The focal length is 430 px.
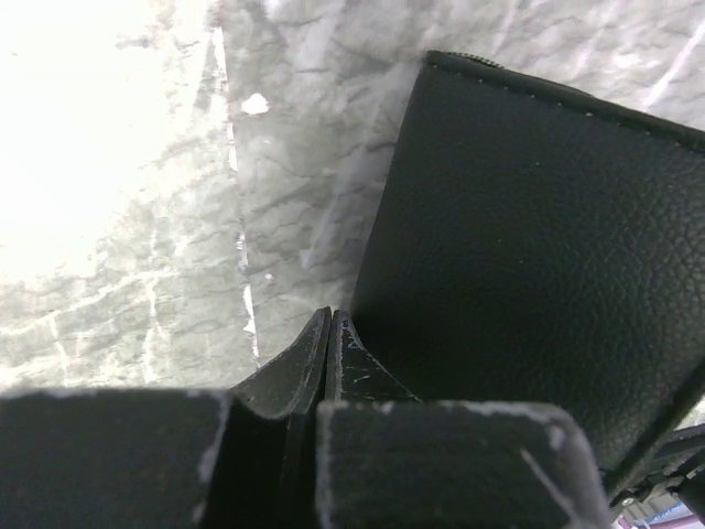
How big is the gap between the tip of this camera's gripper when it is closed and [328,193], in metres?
0.043

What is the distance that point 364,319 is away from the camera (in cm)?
14.4

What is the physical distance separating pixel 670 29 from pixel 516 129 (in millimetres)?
111

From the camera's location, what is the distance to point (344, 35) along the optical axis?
12.4 centimetres

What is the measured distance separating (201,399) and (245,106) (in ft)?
0.367

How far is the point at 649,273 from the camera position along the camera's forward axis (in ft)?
0.275

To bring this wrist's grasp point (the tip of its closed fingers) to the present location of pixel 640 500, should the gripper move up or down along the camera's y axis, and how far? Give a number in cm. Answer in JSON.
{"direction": "down", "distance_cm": 18.8}

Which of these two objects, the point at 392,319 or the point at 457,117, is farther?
the point at 392,319

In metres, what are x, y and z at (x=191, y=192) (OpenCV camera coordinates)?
(-0.051, -0.024, 0.137)

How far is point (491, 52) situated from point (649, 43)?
0.063 metres

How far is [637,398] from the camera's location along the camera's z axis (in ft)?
0.298

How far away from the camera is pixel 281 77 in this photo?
126mm

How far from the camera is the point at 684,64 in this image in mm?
161

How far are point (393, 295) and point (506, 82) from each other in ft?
0.215

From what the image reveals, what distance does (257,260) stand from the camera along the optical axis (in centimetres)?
15.6

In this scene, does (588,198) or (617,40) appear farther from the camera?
(617,40)

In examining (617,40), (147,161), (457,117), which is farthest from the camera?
(617,40)

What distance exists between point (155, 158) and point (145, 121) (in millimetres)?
11

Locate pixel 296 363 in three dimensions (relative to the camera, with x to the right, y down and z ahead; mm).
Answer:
(-12, 21, 95)

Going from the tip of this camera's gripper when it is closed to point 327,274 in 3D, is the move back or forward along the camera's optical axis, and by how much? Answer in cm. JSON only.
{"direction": "forward", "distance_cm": 1.8}

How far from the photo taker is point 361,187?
0.499 feet

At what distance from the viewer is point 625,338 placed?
0.291 feet

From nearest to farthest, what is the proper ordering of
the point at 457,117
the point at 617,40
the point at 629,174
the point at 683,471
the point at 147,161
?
the point at 629,174, the point at 457,117, the point at 147,161, the point at 617,40, the point at 683,471

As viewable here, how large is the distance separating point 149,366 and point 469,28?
0.545 ft

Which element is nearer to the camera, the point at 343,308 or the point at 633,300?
the point at 633,300

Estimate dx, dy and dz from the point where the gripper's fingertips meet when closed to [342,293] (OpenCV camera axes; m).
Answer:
(0.002, -0.007, 0.025)

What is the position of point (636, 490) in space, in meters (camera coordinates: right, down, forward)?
(0.243, 0.190, 0.363)
